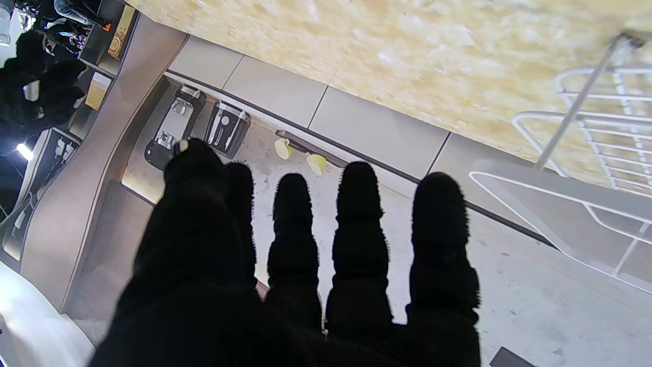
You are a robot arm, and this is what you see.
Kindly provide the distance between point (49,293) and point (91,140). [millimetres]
about 475mm

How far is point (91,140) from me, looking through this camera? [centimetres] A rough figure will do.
about 82cm

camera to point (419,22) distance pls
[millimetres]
about 227mm

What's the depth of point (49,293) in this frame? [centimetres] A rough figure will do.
about 82cm

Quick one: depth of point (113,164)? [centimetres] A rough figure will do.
about 73cm

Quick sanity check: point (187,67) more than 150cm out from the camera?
no

